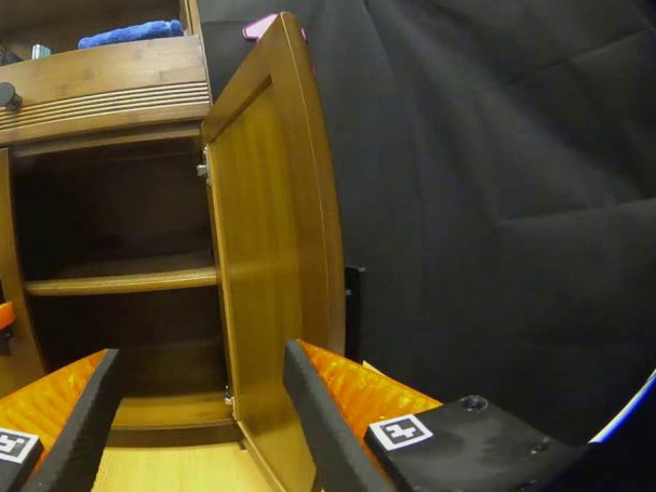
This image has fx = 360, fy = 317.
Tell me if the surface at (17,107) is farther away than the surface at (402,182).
nope
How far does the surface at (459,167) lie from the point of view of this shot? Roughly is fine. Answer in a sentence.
It's 94 cm away.
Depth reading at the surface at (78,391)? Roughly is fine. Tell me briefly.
Close to 9 cm.
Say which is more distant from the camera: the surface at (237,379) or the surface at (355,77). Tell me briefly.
The surface at (355,77), by depth.
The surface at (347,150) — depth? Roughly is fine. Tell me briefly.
Approximately 97 cm.
